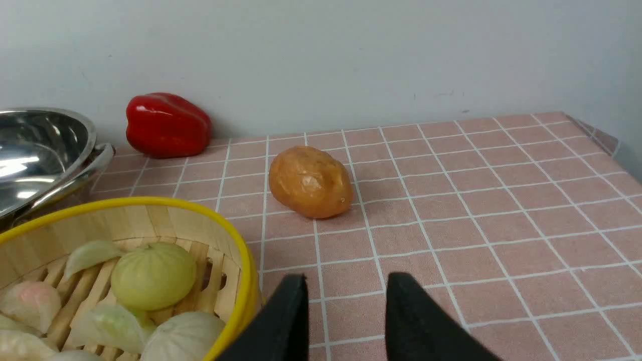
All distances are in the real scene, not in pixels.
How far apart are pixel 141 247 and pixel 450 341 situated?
0.292 meters

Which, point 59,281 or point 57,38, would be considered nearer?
point 59,281

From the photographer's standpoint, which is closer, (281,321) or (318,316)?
(281,321)

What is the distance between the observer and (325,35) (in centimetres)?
52.7

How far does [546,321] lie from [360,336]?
0.129 m

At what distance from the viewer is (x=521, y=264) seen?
1.186 feet

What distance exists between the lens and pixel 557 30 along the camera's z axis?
1.761 ft

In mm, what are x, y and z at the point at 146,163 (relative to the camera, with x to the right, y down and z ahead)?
(-220, -30, 545)

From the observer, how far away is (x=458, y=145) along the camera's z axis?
0.527 m

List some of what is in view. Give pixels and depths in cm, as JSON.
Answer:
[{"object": "steamer", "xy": [150, 221], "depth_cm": 37.1}, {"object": "table", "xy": [452, 201], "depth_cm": 43.8}, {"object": "pot", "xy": [39, 140], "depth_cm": 50.1}]

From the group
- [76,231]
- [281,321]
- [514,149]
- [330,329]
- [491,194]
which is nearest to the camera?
[281,321]

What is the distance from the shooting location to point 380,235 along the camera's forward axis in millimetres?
402

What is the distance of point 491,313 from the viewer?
12.75 inches

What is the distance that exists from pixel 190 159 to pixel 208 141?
0.108ft

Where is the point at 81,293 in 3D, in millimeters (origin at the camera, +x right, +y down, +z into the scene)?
(-187, 79, 343)

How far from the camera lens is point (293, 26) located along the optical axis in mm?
520

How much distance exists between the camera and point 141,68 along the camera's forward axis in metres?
0.541

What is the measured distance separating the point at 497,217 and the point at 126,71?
0.446 m
